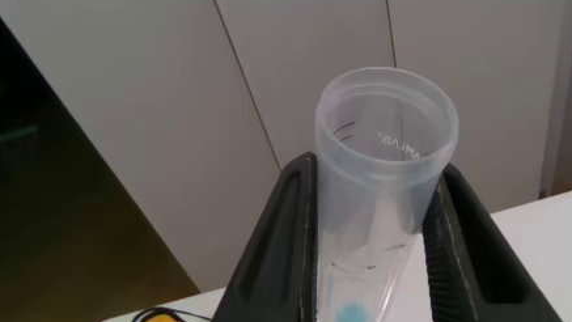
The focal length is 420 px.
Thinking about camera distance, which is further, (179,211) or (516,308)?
(179,211)

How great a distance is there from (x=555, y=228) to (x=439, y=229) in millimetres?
403

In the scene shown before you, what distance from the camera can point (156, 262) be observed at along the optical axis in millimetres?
1682

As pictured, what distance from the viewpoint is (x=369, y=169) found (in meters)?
0.093

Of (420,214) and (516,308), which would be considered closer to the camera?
(516,308)

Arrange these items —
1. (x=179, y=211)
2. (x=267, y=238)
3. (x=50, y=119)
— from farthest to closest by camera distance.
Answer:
(x=50, y=119), (x=179, y=211), (x=267, y=238)

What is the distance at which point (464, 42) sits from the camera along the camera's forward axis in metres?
0.961

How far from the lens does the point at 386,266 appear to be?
119 mm

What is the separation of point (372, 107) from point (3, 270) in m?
2.239

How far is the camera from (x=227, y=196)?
1.244m

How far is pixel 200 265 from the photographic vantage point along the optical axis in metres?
1.278

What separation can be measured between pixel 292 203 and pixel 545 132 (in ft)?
3.472

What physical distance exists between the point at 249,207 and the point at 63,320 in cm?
87.2

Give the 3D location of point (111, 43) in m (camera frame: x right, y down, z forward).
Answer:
(-0.356, -0.240, 0.923)

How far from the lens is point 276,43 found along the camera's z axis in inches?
42.59

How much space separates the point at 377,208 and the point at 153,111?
0.992 m

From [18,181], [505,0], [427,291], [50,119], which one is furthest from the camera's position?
[50,119]

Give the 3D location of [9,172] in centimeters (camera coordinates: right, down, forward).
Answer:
(-157.8, 7.0, 257.5)

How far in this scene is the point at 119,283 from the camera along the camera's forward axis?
5.415 feet

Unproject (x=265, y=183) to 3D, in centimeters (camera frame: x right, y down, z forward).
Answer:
(-6.1, 7.2, 130.8)

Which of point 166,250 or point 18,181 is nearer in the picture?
point 166,250

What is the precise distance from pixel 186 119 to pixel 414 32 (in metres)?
0.602

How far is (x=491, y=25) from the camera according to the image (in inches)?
35.30
